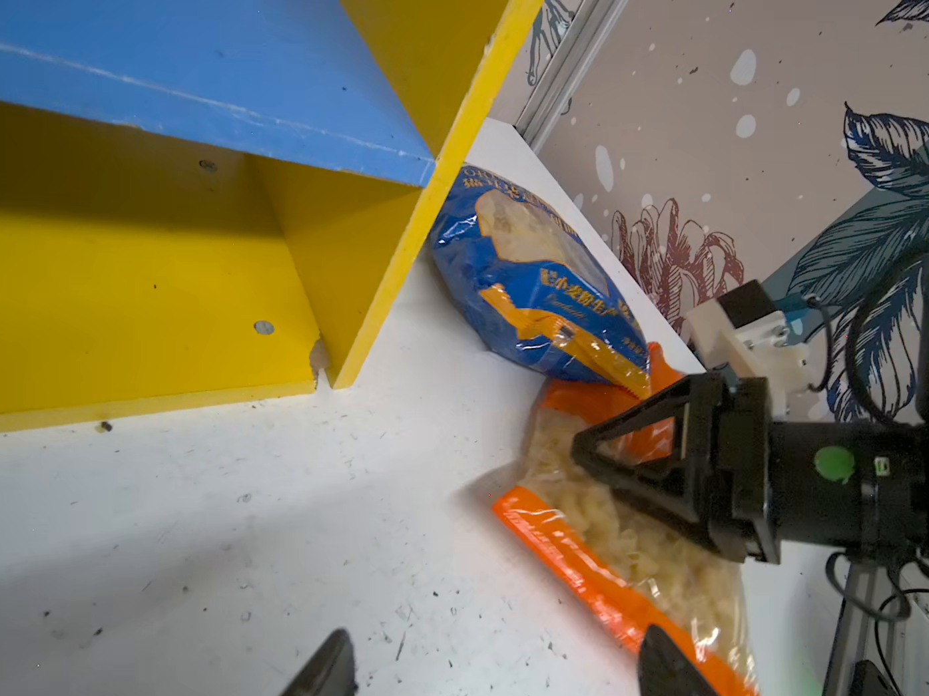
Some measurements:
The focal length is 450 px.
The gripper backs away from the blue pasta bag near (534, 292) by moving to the left.
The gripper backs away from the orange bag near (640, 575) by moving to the left.
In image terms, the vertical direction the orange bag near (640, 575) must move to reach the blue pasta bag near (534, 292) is up.
